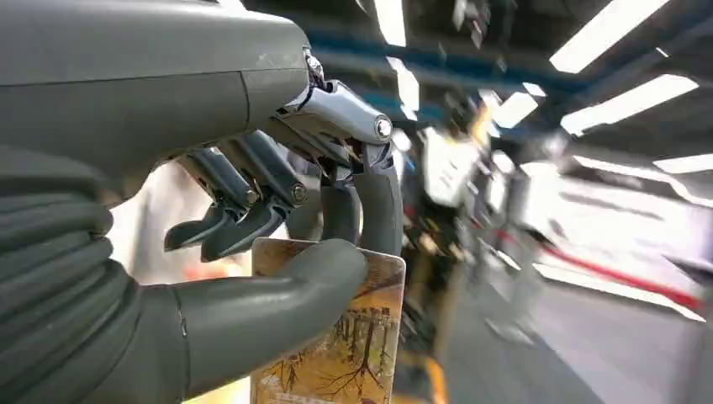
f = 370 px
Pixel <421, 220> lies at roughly 208.8 centimeters from the camera.
